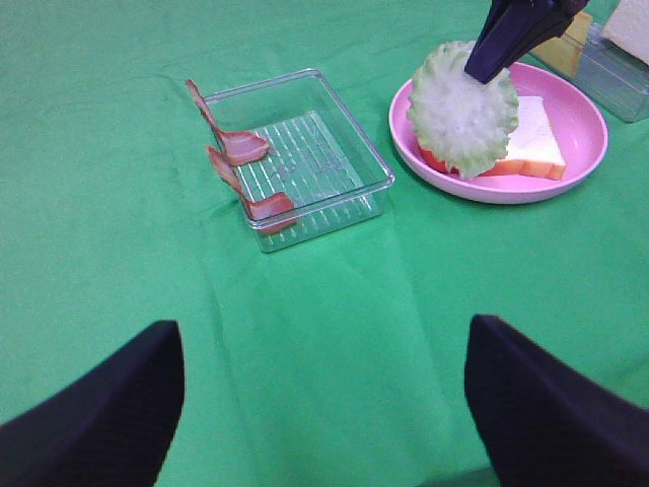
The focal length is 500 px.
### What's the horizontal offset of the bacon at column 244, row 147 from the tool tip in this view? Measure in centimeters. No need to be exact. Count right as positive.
-8

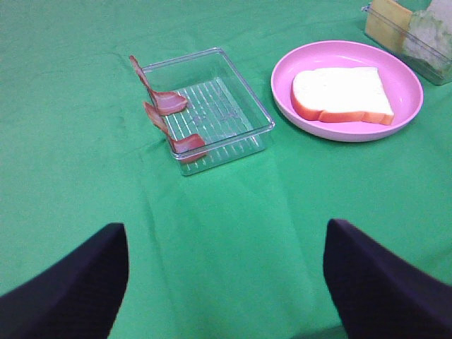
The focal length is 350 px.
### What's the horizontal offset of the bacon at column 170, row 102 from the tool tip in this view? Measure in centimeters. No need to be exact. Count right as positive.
-8

